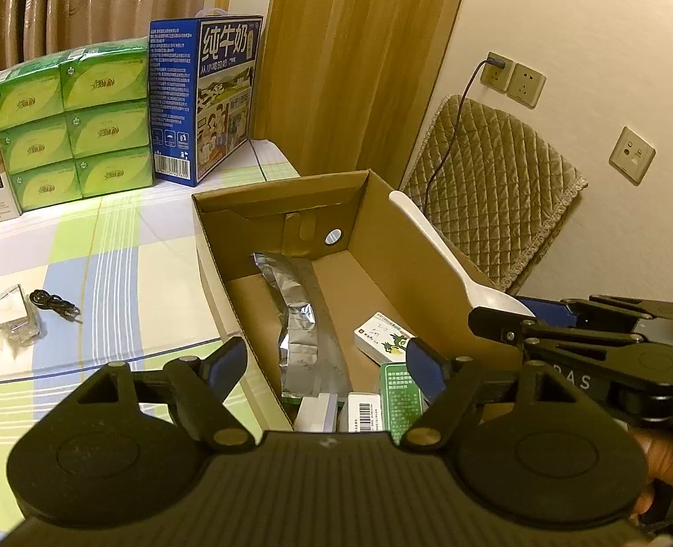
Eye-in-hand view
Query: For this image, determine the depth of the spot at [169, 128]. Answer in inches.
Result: 17.0 inches.
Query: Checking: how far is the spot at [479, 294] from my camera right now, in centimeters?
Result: 20.9 centimeters.
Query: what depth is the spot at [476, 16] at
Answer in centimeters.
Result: 59.7 centimeters.
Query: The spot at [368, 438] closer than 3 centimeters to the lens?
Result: No.
